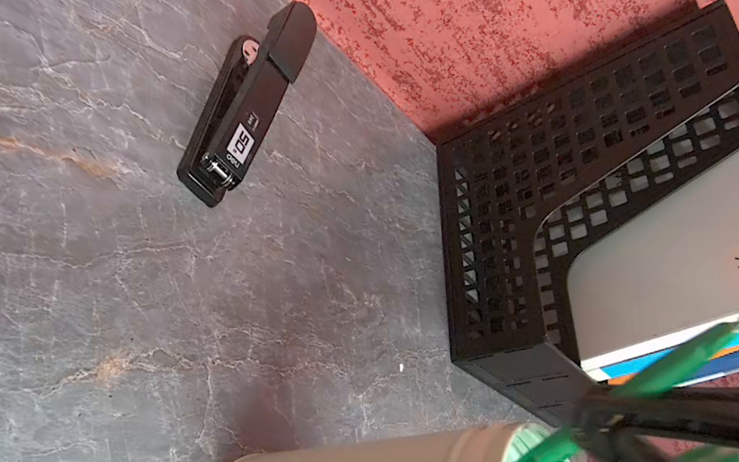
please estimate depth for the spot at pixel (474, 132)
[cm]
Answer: 65.5
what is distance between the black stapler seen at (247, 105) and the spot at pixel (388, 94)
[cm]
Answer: 34.9
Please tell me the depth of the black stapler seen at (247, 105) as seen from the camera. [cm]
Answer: 33.0
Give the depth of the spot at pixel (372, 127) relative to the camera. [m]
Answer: 0.556
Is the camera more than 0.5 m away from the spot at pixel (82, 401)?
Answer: no
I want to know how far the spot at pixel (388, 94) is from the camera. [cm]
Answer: 65.8
